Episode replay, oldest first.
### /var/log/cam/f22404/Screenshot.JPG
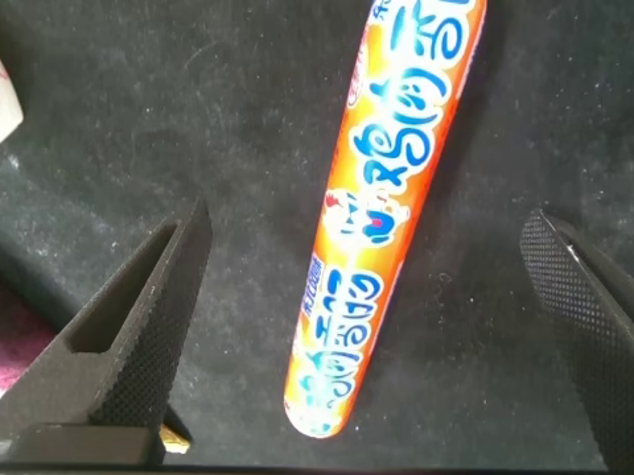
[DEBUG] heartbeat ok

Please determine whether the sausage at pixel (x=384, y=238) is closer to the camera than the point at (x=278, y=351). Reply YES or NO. YES
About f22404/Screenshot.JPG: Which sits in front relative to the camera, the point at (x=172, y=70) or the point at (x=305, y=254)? The point at (x=172, y=70)
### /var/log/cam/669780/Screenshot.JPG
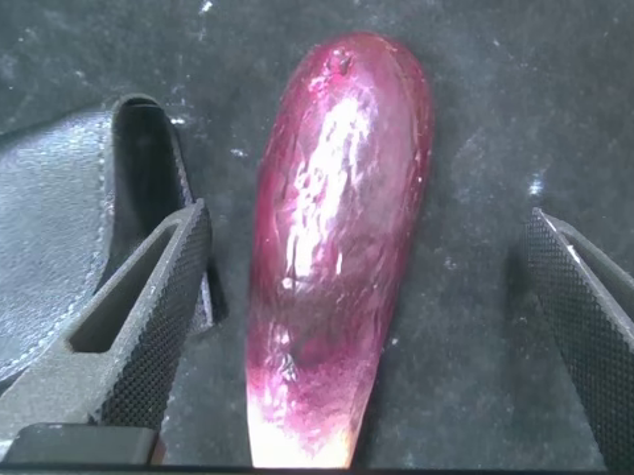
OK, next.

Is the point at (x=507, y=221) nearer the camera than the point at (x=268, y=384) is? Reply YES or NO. NO
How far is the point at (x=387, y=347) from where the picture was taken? About 14.4 centimetres
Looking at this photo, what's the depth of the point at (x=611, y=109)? About 13.7 centimetres
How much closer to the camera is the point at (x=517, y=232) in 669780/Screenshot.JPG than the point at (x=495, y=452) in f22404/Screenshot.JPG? 4.6 centimetres
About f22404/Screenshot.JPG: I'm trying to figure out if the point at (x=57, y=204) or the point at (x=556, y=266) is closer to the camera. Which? The point at (x=556, y=266)
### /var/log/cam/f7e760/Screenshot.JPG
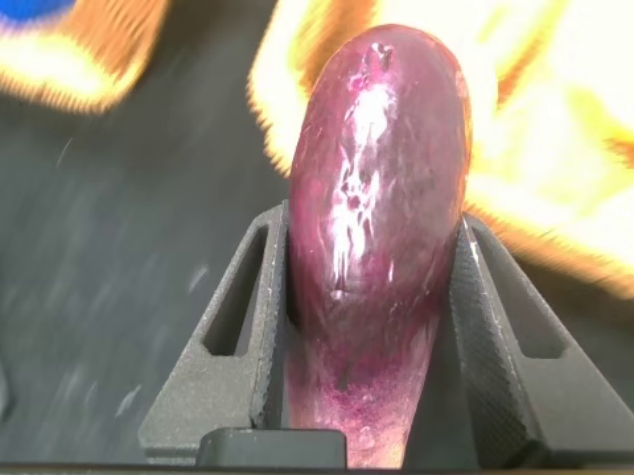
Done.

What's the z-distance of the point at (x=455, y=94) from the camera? About 10.2 centimetres
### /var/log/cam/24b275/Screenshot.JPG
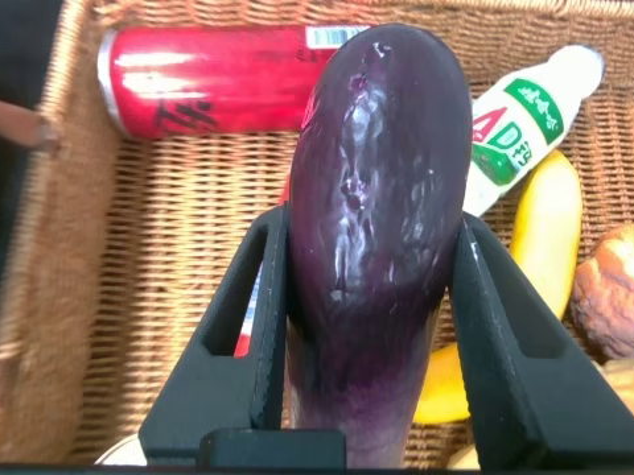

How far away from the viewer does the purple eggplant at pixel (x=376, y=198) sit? About 9.2 centimetres
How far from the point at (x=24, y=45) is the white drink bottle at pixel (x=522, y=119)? About 30.9 centimetres
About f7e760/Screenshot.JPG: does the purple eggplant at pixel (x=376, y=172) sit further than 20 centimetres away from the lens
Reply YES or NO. NO
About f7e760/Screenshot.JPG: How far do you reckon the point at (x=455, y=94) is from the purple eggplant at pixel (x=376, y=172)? About 2.9 centimetres
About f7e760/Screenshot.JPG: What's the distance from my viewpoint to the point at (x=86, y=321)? About 22.9 centimetres
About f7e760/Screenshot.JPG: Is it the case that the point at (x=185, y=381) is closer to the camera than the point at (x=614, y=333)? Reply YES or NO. YES
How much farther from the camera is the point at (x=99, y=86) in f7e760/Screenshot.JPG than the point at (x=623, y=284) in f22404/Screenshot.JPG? 13.1 centimetres
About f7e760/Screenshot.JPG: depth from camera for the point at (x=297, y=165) About 10.9 centimetres
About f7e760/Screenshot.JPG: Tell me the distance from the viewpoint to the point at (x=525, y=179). About 23.2 centimetres
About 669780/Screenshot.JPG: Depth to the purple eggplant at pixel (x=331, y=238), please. About 10.8 centimetres
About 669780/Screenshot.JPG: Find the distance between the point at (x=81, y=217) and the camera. About 10.9 centimetres
